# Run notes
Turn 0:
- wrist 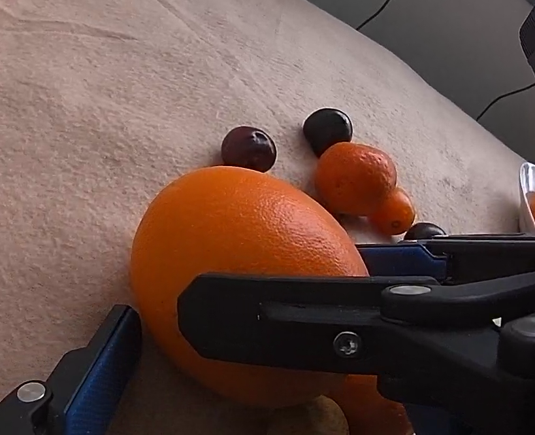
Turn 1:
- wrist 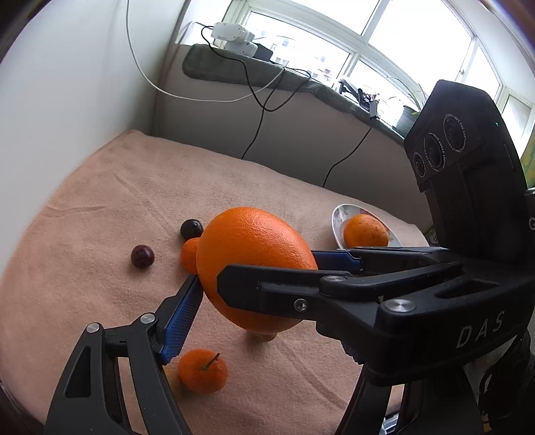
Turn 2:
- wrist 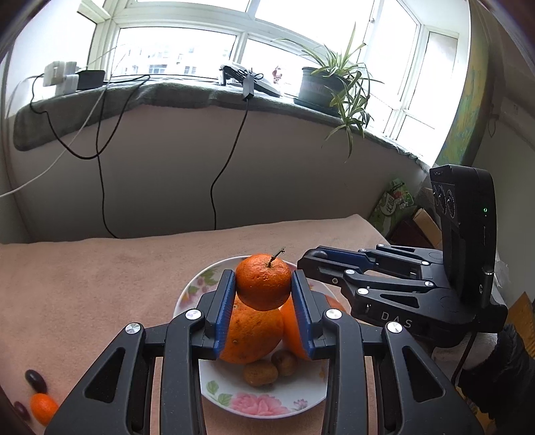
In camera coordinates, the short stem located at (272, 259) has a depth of 0.12 m.
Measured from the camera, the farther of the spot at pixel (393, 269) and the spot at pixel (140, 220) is the spot at pixel (140, 220).
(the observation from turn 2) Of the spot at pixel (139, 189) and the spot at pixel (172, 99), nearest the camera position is the spot at pixel (172, 99).
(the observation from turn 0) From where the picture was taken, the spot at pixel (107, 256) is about 0.13 m away.
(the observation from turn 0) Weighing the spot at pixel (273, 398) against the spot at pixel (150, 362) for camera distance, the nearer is the spot at pixel (273, 398).
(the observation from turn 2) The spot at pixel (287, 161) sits 0.45 m from the camera.
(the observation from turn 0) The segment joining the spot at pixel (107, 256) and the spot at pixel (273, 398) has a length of 0.07 m.
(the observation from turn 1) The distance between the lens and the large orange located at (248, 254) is 0.09 m.
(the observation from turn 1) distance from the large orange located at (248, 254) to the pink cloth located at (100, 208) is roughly 0.22 m
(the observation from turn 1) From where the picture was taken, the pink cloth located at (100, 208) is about 0.19 m away.
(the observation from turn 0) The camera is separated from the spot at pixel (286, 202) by 0.11 m.
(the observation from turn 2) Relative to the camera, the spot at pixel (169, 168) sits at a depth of 0.34 m.
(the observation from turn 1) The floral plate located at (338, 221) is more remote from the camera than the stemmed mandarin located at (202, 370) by 0.20 m.
